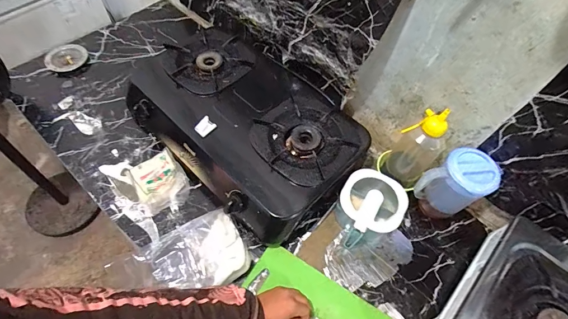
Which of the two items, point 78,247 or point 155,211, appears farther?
point 78,247

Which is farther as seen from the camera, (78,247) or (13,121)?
(13,121)

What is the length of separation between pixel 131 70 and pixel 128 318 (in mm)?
821

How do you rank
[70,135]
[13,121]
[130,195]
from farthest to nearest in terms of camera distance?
[13,121], [70,135], [130,195]

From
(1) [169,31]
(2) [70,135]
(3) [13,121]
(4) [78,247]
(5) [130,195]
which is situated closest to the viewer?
(5) [130,195]

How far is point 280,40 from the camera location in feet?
2.89

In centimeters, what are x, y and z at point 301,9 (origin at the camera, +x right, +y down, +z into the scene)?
(4.2, -35.6, 76.3)

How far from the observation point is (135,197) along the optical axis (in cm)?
77.8

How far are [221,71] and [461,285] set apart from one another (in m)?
0.76

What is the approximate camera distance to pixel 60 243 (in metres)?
1.61

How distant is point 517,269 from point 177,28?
1.26 m

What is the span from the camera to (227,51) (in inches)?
35.71

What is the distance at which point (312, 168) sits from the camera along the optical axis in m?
0.70

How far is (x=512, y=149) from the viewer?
626 mm

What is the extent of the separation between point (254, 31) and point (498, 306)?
878 mm

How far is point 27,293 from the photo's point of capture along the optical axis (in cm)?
33.6

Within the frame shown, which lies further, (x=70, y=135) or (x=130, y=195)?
(x=70, y=135)

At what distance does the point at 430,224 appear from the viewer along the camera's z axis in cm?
77.9

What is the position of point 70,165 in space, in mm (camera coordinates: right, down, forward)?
(-548, 17, 810)

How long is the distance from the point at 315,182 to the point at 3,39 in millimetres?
1263

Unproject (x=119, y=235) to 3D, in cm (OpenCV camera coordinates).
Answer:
(-84.7, 39.3, 162.6)

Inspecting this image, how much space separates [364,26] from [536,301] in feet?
2.02

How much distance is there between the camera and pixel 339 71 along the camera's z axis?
782 mm
